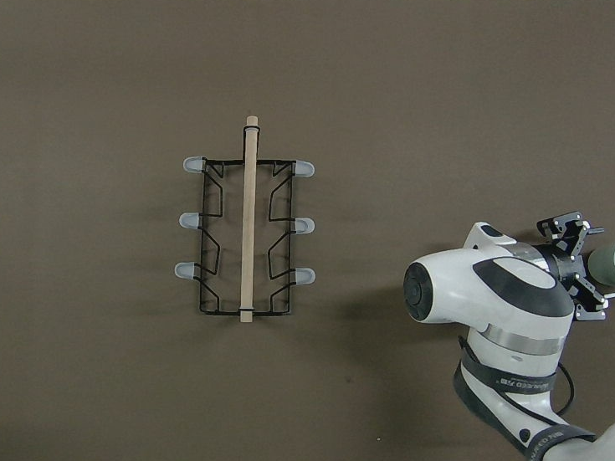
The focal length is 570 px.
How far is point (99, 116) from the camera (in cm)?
88.2
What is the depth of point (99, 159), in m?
0.88
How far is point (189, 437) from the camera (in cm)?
82.2
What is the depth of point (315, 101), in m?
0.88
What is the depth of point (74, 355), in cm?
83.9
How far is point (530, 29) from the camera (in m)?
0.89
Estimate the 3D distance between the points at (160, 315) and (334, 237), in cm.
28.2
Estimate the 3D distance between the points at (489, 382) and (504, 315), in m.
0.08
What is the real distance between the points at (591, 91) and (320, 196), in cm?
44.9
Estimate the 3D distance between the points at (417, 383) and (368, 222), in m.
0.25
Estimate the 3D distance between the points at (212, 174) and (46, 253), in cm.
27.4
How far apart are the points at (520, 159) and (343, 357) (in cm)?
40.5
